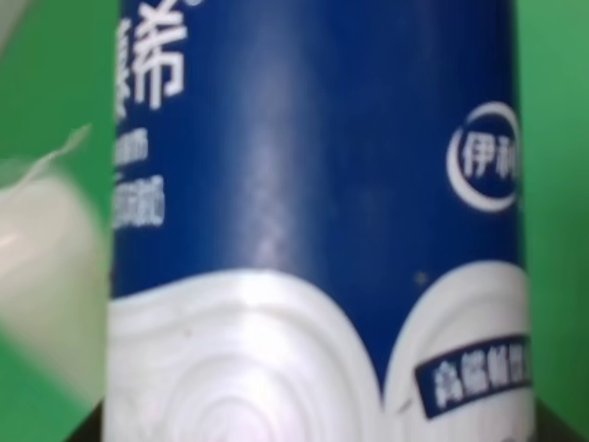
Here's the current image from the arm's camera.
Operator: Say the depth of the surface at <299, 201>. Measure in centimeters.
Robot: 7.7 cm.
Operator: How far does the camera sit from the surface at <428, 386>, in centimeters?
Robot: 7.8 cm.
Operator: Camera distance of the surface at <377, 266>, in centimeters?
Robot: 7.7 cm.
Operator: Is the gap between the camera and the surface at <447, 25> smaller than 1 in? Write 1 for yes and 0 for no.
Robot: 0
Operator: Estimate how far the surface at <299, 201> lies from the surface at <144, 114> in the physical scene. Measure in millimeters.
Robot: 19 mm.
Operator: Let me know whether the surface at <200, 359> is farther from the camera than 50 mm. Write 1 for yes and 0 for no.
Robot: 1
